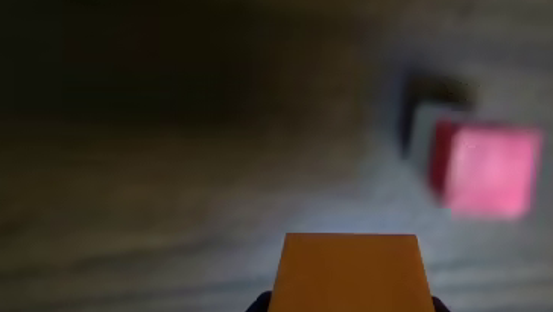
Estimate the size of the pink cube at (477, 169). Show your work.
True size: about 3.2 cm
Edge pixels: (432, 165), (533, 176)
Size in the image = sqrt((533 - 432)^2 + (176 - 165)^2) = 102 px
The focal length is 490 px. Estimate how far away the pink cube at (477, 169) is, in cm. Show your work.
Distance from the camera = focal length * true size / size in the image = 490 * 3.2 / 102 = 15.4 cm
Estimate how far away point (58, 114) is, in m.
0.183
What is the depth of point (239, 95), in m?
0.188
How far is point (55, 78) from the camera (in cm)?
18.1
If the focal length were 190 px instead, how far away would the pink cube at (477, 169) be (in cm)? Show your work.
Distance from the camera = focal length * true size / size in the image = 190 * 3.2 / 102 = 6.0 cm
